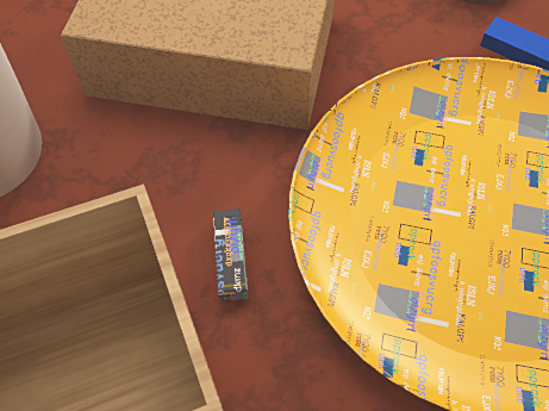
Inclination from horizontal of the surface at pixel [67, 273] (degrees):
90
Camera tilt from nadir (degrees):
32
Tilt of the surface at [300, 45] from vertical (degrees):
90
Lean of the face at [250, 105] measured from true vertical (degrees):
0
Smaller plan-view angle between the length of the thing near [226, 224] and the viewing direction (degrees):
4
